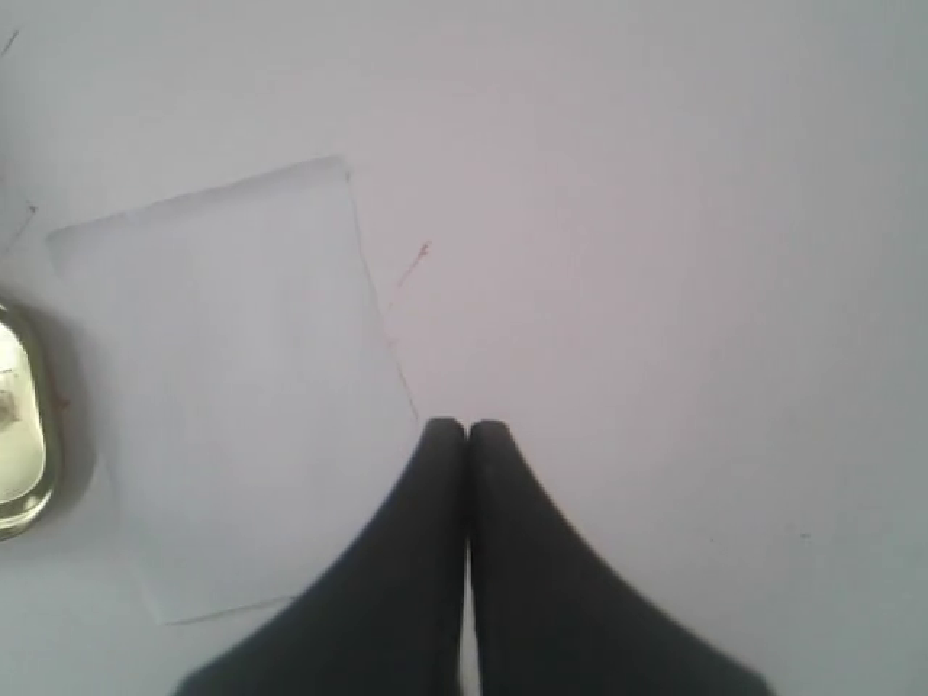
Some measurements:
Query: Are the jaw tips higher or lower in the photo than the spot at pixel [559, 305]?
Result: lower
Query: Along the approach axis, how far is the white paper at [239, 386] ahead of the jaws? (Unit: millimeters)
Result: 123 mm
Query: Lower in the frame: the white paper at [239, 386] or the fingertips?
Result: the fingertips
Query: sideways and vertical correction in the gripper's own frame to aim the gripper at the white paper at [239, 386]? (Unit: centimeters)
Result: 7.5 cm left and 3.9 cm down
